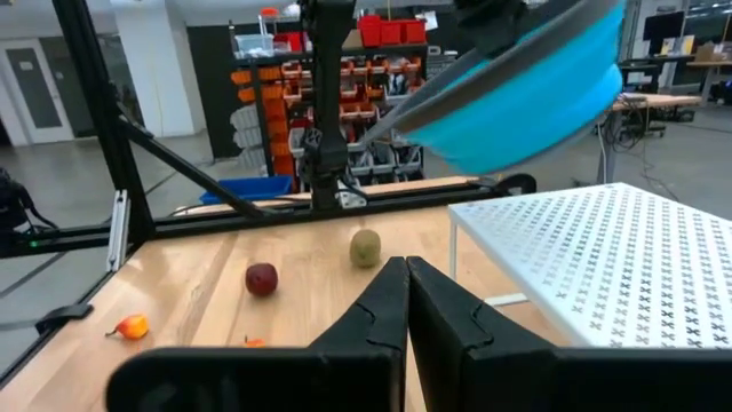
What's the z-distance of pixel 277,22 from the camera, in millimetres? Measured from the camera, pixel 277,22 is 3491 millimetres away.
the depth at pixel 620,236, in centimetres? The estimated depth of pixel 620,236 from the camera is 31.9 centimetres.
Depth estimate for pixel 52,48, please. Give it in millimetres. From the lens, pixel 52,48 is about 4696 millimetres away.
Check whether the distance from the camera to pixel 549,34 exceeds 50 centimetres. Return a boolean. false
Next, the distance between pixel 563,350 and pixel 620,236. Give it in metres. The direct distance between pixel 563,350 and pixel 620,236 works out to 0.349 metres.
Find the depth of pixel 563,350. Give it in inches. Along the camera's viewing axis, pixel 563,350 is 1.4 inches out.
